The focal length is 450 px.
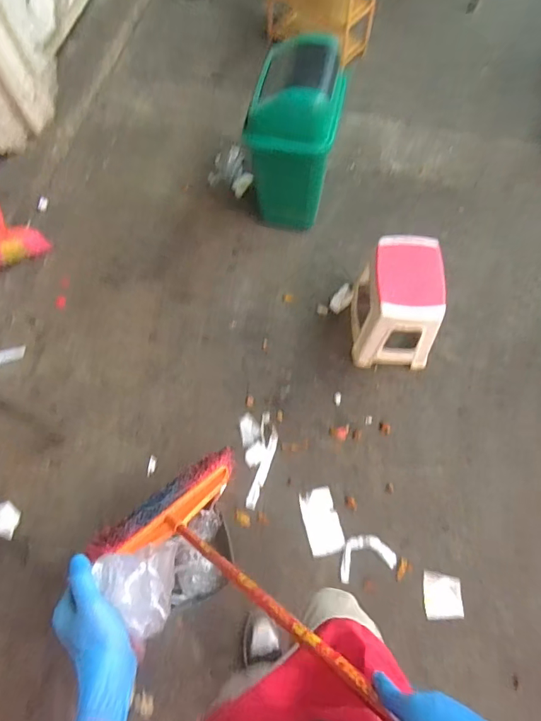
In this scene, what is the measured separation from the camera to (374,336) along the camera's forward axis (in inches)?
58.21

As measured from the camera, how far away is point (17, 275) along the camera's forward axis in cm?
177.4

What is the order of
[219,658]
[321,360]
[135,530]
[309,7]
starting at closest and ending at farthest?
[135,530], [219,658], [321,360], [309,7]

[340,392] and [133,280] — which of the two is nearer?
[340,392]

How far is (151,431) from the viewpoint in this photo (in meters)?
1.532

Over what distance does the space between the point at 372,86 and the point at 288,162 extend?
1.331 meters

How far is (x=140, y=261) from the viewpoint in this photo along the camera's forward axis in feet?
5.960

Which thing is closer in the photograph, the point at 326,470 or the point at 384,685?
the point at 384,685

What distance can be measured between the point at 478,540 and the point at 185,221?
158.1 cm

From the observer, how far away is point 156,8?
7.426 ft

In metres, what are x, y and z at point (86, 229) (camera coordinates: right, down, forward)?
(-0.752, -0.536, 1.858)

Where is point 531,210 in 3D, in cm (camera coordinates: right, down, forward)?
(107.3, -61.6, 186.8)

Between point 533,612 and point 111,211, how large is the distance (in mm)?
2048

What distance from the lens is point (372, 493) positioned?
1440 millimetres

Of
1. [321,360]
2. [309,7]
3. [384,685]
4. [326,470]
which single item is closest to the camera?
[384,685]

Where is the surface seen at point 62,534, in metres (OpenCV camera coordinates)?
(-0.652, 0.546, 1.421)

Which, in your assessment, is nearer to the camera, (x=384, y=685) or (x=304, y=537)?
(x=384, y=685)

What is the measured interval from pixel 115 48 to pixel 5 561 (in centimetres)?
225.4

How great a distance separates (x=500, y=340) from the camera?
5.321 feet

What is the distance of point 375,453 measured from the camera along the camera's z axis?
1.495m

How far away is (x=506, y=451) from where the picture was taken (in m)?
1.471

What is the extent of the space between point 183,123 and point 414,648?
2190 millimetres

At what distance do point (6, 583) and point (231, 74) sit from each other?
229.2cm
